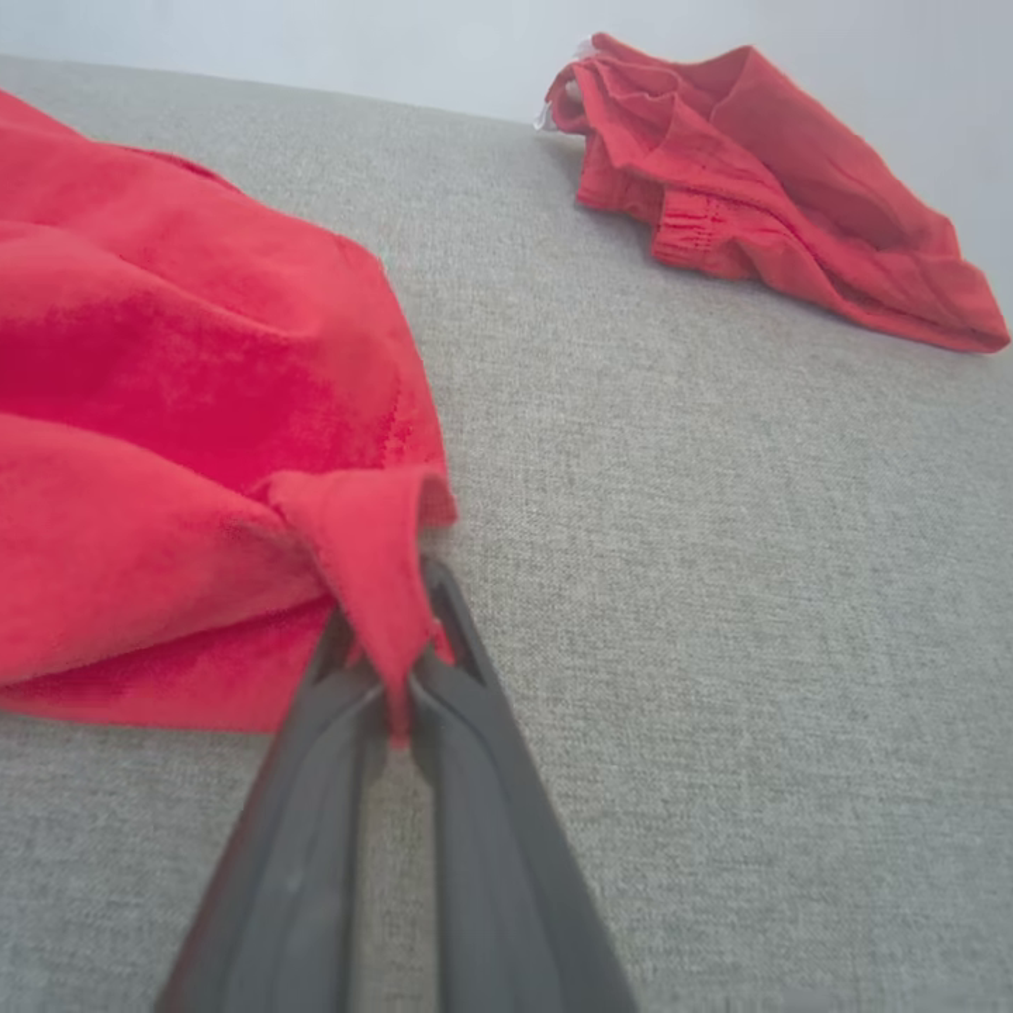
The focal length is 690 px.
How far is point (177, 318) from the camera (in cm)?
13.6
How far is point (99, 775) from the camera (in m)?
0.119
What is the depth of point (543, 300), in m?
0.226
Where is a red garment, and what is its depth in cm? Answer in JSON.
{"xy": [726, 159], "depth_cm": 23.3}
